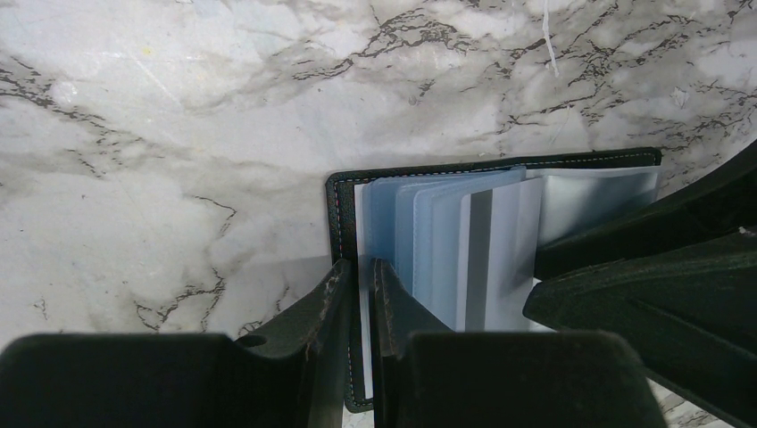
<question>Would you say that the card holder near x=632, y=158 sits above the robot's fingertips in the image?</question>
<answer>yes</answer>
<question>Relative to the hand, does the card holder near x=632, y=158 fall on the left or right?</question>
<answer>right</answer>
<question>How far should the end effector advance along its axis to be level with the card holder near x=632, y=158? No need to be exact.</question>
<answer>5 cm</answer>
